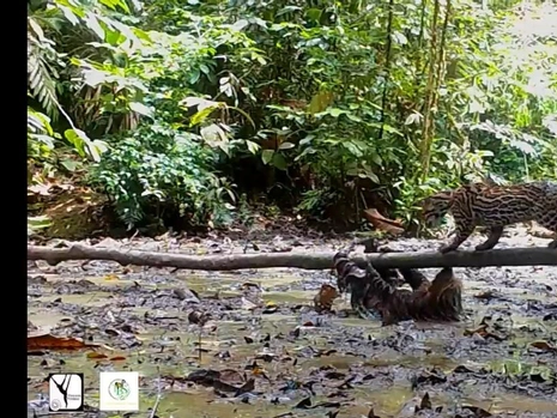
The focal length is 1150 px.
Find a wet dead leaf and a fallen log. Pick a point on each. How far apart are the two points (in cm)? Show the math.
Wet dead leaf: at (55, 343), depth ≈ 415.0 cm
Fallen log: at (477, 261), depth ≈ 527.1 cm
Difference in the image plane ≈ 157.9 cm
Depth difference = 527.1 - 415.0 = 112.1 cm
Total distance = sqrt(difference in the image plane^2 + depth difference^2) = sqrt(157.9^2 + 112.1^2) = 193.6 cm
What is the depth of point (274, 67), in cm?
562.5
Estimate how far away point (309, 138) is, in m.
5.45
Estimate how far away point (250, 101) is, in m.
5.54
